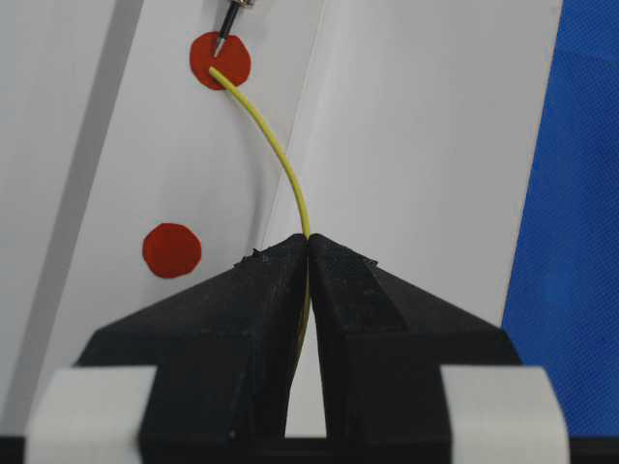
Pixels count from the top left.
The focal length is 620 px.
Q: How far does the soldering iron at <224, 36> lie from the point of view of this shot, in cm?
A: about 17.8 centimeters
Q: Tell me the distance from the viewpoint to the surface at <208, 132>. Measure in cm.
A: about 18.1 centimeters
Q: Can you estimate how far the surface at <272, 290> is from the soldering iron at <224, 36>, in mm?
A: about 102 millimeters
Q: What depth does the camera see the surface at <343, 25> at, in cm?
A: about 20.9 centimeters
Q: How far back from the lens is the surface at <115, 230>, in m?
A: about 0.178 meters
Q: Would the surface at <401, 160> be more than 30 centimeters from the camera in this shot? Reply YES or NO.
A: NO
